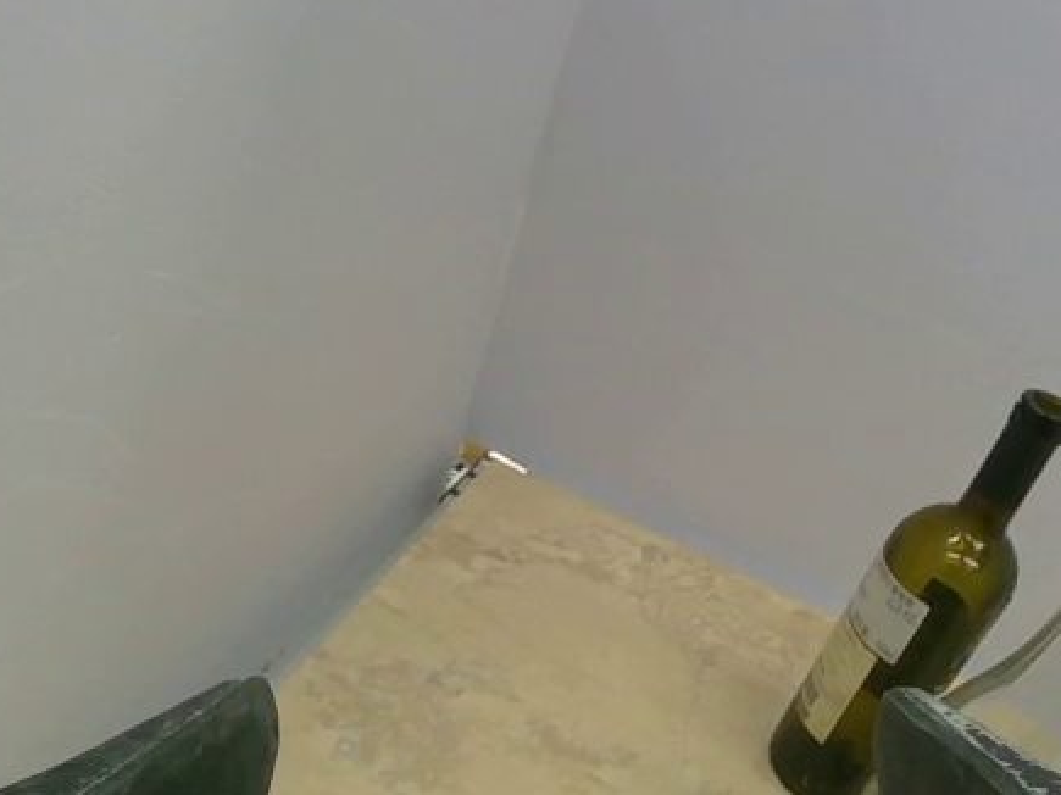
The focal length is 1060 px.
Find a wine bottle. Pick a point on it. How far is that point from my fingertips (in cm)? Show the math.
Where the fingertips would meet: at (573, 706), depth: about 14.8 cm
Wine bottle: at (937, 581), depth: about 56.5 cm
Forward = object depth - fingertip depth = 56.5 - 14.8 = 41.7 cm
Right of the fingertips: about 17.5 cm
Down from the fingertips: about 0.2 cm
Distance = sqrt(forward^2 + right^2 + down^2) = sqrt(41.7^2 + 17.5^2 + 0.2^2) = 45.2 cm
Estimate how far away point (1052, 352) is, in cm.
69.0
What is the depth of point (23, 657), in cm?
44.3
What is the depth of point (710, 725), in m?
0.70
